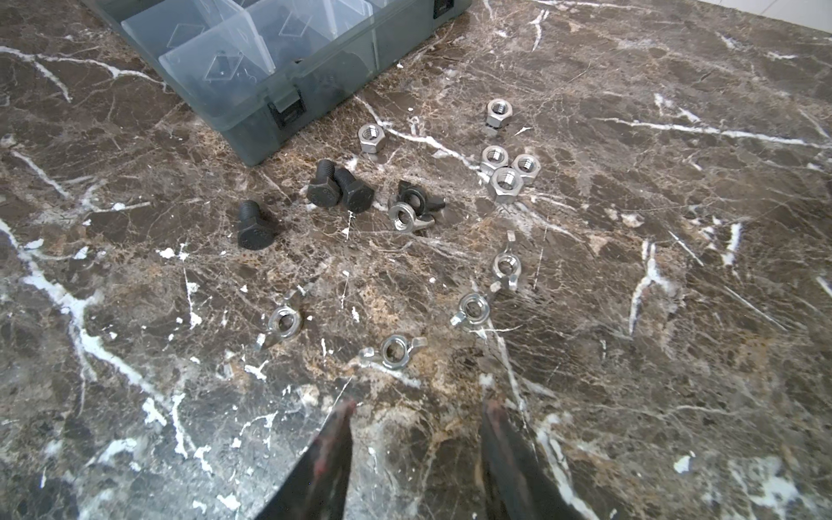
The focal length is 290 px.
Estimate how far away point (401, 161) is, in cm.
24.4
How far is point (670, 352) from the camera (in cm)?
18.5
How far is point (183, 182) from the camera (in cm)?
23.6
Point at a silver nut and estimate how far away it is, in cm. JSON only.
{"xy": [498, 109], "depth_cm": 26.0}
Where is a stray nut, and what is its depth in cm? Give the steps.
Pixel: (507, 181)
Edges: (495, 202), (513, 169)
Size in the image = sqrt((513 - 495)**2 + (202 - 169)**2) = 38 px
Real size ~ 2.8 cm
Distance from the camera = focal length * real size / size in the image = 290 * 2.8 / 38 = 21.4 cm
